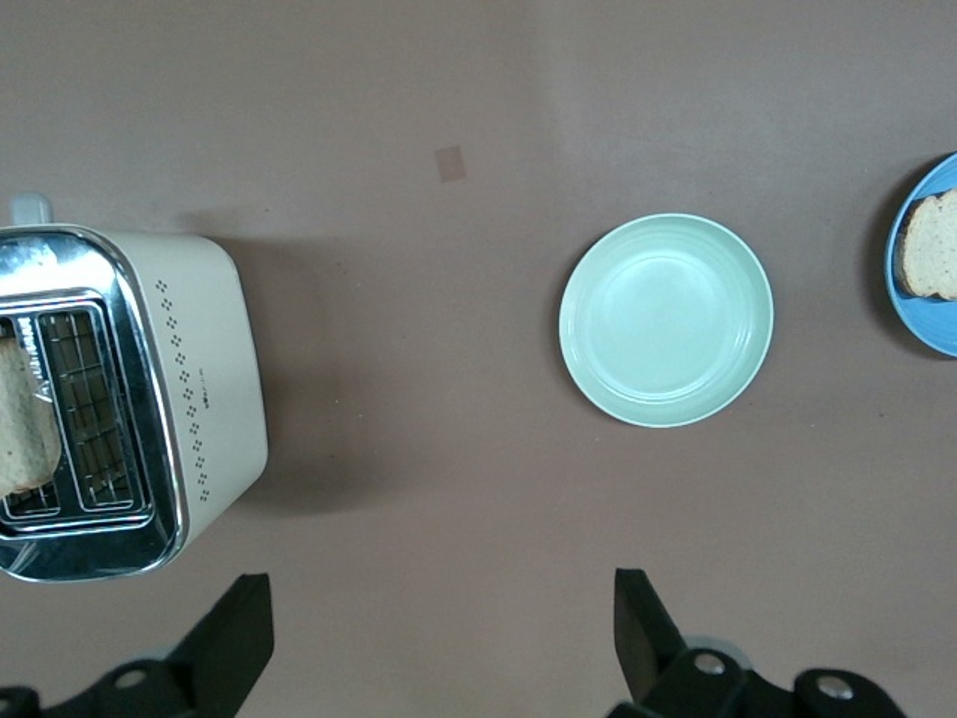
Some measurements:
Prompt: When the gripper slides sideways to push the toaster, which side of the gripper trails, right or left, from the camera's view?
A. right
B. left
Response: A

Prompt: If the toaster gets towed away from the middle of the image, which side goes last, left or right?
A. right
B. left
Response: A

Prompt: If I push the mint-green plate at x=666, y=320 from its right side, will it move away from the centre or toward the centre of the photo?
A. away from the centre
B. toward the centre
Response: B

